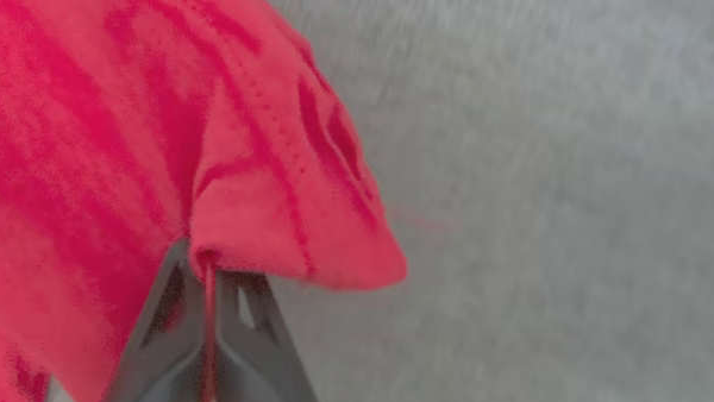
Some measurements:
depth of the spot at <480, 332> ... 0.139 meters.
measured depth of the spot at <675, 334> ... 0.147 meters.
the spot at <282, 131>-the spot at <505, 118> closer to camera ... The spot at <282, 131>.
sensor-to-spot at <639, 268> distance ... 0.145 meters.
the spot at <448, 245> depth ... 0.137 meters.
